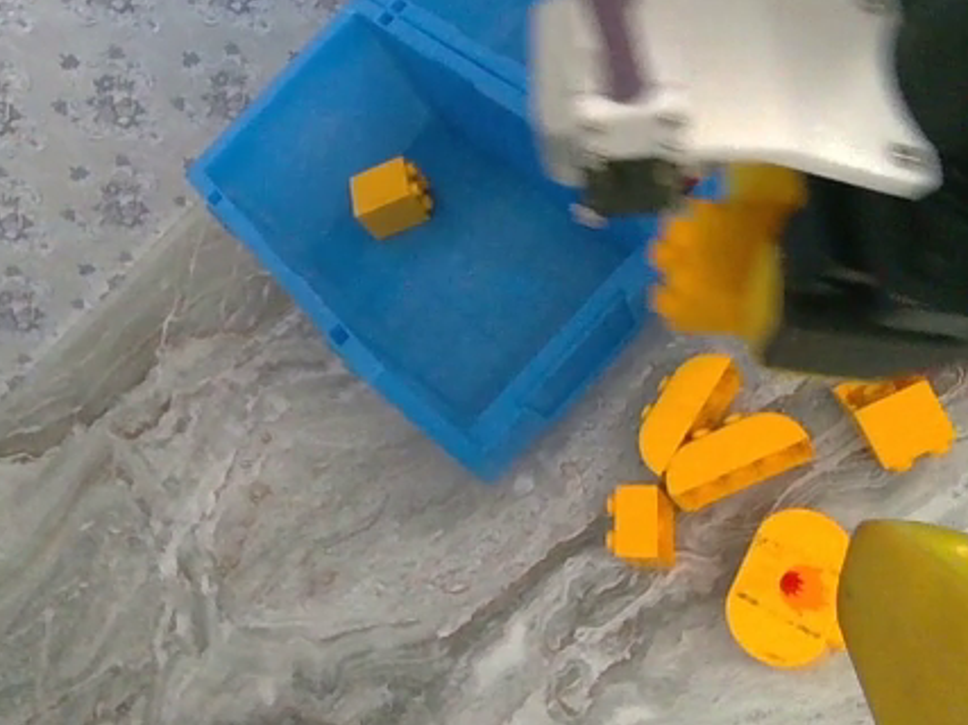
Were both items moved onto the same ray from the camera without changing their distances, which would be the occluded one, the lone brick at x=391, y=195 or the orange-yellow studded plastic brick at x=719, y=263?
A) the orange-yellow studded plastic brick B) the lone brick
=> B
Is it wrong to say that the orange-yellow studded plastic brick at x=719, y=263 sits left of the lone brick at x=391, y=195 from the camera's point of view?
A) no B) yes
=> B
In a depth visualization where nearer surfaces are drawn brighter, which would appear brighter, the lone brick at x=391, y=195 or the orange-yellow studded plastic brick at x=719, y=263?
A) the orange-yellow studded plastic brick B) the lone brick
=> A
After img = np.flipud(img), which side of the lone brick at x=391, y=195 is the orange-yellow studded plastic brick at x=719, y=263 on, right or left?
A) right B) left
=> A
